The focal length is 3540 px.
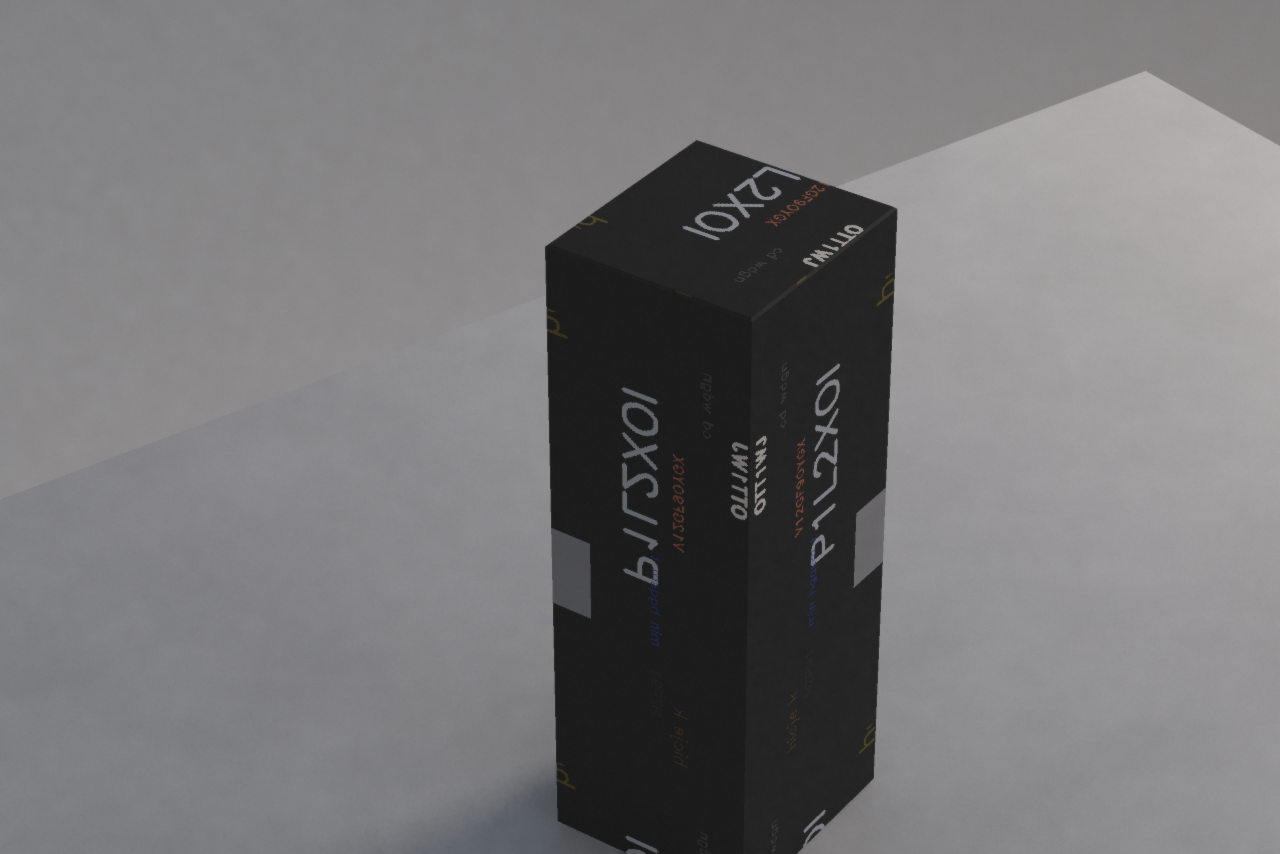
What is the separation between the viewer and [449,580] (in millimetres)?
1191

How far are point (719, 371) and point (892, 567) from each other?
25.8 cm

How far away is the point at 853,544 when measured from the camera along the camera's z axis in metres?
1.035

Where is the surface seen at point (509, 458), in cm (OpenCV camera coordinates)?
(-4.6, 1.1, 125.2)

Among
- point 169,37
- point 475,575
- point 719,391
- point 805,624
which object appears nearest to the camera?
point 719,391

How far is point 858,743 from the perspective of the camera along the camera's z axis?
1.084 m

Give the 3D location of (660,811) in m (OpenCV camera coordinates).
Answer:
(0.006, 0.115, 1.055)

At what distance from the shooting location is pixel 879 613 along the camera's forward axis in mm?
1066

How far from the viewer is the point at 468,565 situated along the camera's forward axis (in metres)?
1.199

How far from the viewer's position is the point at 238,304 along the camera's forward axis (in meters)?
2.680

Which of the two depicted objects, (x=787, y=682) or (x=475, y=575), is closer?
(x=787, y=682)

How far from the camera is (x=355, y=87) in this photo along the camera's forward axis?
296.7 cm

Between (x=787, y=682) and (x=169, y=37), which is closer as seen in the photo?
(x=787, y=682)

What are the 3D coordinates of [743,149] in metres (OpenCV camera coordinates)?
(0.084, -0.226, 2.876)

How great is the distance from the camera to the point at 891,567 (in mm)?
1197

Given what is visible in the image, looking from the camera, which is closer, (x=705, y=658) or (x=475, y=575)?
(x=705, y=658)

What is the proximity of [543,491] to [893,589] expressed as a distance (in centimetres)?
13.2

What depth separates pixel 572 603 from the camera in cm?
103.4

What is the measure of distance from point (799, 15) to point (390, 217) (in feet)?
1.578

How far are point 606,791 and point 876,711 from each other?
8.9 cm

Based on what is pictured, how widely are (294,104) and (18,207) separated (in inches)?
10.46

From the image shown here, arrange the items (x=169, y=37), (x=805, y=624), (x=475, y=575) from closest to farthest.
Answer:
(x=805, y=624), (x=475, y=575), (x=169, y=37)

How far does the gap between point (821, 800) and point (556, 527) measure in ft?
0.416
